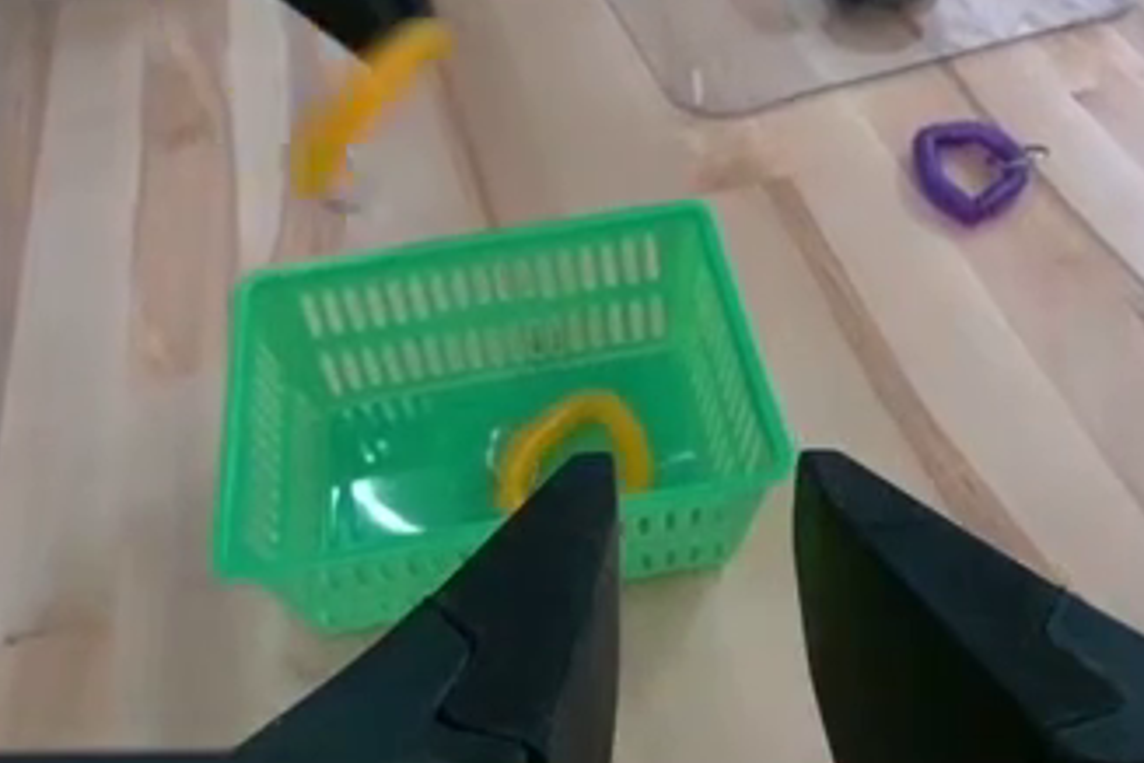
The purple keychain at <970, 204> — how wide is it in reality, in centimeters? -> 4.8
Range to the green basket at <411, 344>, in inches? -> 15.0
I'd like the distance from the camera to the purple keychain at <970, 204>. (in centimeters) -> 43.6
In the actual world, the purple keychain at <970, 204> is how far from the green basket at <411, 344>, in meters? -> 0.217
